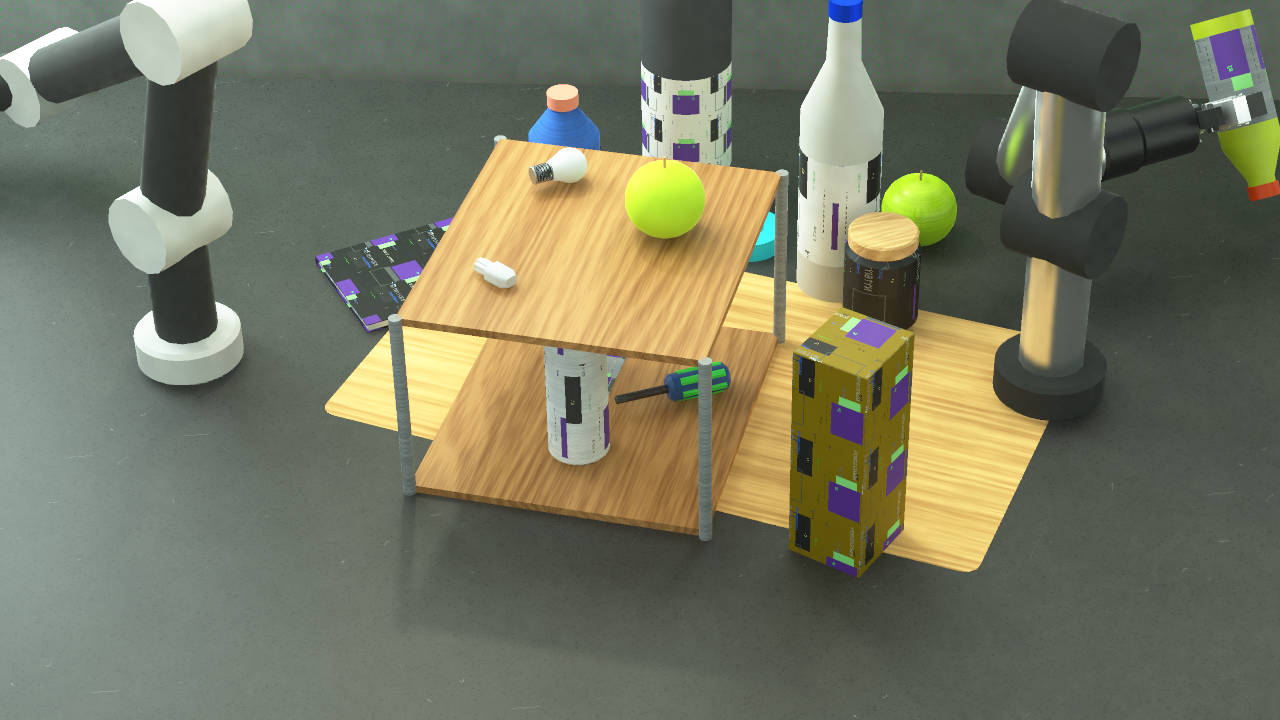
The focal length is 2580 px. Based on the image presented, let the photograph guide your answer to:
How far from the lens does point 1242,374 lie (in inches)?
91.52

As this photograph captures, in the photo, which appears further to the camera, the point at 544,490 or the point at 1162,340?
the point at 1162,340

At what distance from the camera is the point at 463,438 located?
2.25m

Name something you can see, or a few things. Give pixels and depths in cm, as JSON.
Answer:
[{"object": "box", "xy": [849, 440], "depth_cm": 203.1}]

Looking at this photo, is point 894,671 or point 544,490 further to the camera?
point 544,490

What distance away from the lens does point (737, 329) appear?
7.814 ft

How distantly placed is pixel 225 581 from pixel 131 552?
3.62 inches

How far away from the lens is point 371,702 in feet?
6.55

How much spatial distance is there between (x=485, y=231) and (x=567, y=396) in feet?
0.53

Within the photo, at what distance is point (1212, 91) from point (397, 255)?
79.3cm

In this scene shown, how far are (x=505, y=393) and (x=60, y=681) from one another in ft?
1.61

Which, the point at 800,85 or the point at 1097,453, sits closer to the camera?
the point at 1097,453

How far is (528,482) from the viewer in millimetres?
2203

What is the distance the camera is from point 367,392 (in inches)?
91.49

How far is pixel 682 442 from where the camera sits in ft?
7.36

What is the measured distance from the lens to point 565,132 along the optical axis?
244.8cm

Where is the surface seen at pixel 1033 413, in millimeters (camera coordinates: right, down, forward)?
(346, 47, 2268)

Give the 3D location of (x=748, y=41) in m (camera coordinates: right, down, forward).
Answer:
(0.116, -0.340, 2.751)
